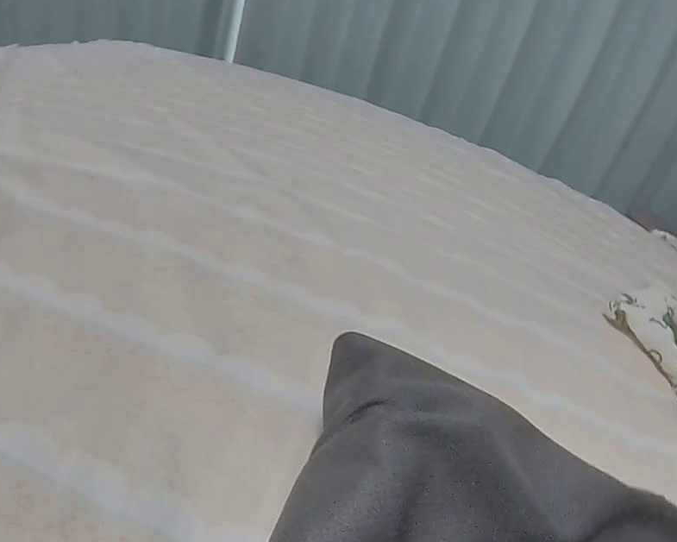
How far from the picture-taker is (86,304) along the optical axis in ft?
0.625

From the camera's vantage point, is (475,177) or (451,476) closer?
(451,476)

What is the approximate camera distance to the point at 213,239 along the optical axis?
0.279 meters

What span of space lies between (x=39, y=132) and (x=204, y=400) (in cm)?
36.3

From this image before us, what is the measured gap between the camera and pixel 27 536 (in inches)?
3.67

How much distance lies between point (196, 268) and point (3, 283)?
10.2 cm

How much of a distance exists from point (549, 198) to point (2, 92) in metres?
0.930

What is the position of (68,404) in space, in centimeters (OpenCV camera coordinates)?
(-9.9, 4.5, 14.0)

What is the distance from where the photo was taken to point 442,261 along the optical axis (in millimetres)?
371

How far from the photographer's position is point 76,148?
358 millimetres

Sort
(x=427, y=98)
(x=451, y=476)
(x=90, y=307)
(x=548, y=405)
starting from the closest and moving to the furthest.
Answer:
1. (x=451, y=476)
2. (x=90, y=307)
3. (x=548, y=405)
4. (x=427, y=98)

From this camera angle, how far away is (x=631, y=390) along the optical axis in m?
0.309

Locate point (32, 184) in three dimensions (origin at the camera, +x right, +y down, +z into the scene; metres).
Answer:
(-0.208, -0.073, 0.278)

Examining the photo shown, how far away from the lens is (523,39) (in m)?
1.335

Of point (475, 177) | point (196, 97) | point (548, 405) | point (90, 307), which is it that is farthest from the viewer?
point (475, 177)

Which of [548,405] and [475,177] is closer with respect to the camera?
[548,405]

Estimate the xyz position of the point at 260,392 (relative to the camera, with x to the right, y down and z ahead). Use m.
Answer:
(-0.032, 0.049, 0.178)

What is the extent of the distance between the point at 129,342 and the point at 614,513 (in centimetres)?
23.0

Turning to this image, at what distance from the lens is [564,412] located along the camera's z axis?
246 millimetres

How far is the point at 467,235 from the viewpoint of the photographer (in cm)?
46.1

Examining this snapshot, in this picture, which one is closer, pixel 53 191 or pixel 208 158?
pixel 53 191

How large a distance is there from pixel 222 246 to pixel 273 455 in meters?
0.155

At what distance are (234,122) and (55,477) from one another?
523 millimetres
